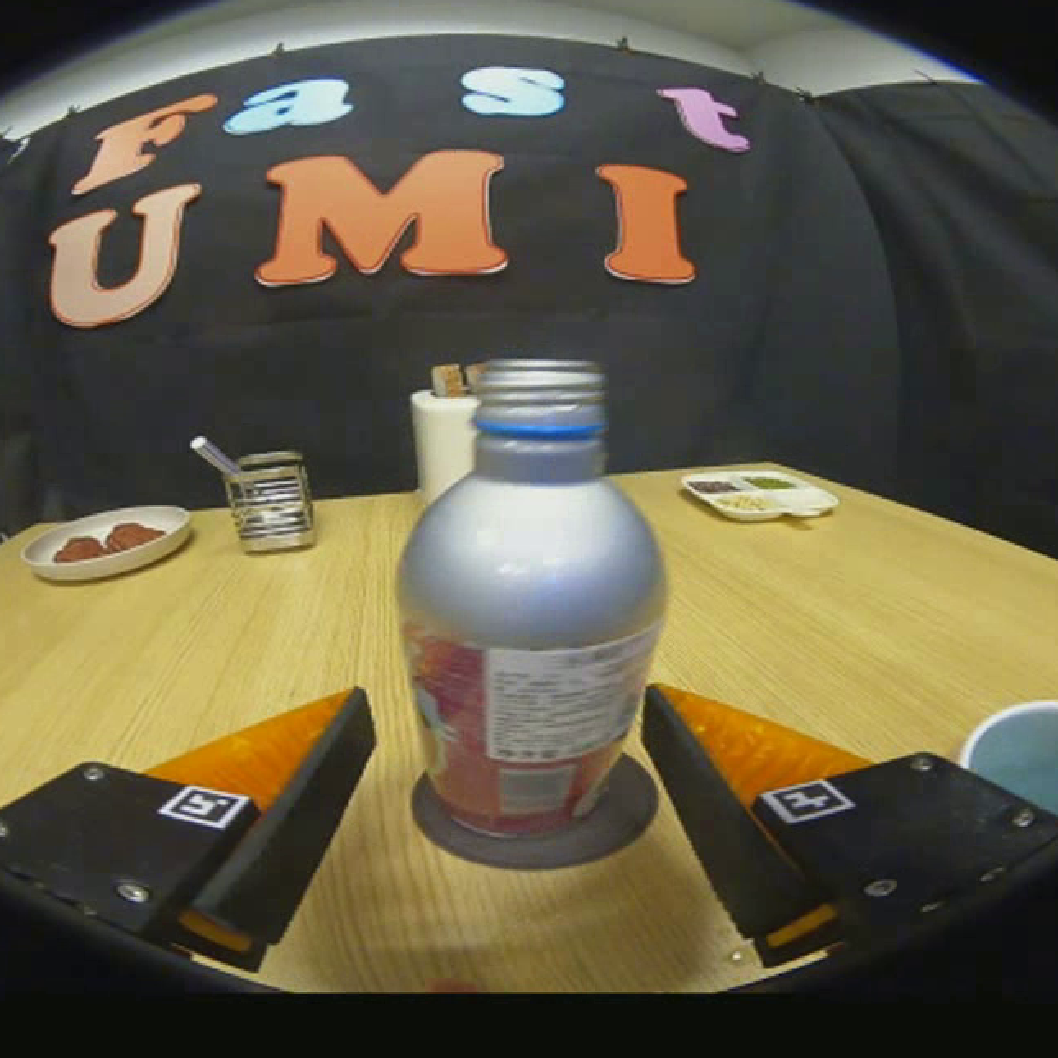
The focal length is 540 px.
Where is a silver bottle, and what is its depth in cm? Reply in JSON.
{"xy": [530, 607], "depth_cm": 10.7}
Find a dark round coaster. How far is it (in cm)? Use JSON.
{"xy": [535, 852], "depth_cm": 14.5}
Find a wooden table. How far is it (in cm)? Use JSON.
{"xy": [84, 673], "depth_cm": 24.9}
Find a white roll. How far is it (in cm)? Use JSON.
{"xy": [443, 440], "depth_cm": 47.2}
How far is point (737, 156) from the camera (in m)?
0.599
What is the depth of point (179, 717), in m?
0.223
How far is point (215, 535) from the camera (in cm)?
51.6
